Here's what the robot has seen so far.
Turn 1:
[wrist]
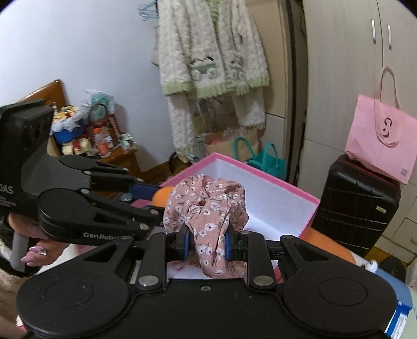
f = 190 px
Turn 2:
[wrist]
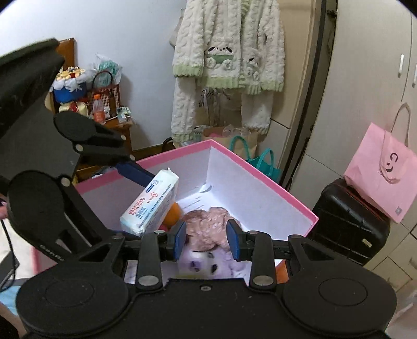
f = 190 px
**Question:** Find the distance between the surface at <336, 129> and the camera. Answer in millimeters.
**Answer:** 693 mm.

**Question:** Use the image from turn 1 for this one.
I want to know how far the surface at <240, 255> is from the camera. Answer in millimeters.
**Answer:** 99 mm.

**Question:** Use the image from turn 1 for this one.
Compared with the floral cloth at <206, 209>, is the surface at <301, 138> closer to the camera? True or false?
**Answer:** False.

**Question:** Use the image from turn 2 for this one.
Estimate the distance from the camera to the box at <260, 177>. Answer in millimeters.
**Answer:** 256 mm.

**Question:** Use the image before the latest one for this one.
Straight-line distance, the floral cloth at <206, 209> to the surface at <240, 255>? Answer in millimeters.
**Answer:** 38 mm.

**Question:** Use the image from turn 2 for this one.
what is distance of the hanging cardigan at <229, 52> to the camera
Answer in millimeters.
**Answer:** 689 mm.

